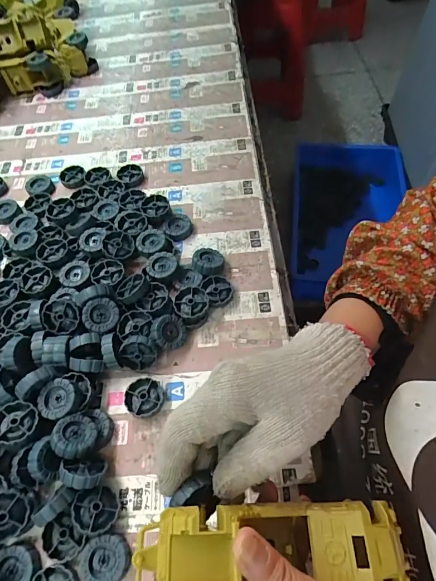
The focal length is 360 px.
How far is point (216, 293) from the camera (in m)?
0.423
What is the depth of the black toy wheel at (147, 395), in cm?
37.4
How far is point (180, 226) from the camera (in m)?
0.475
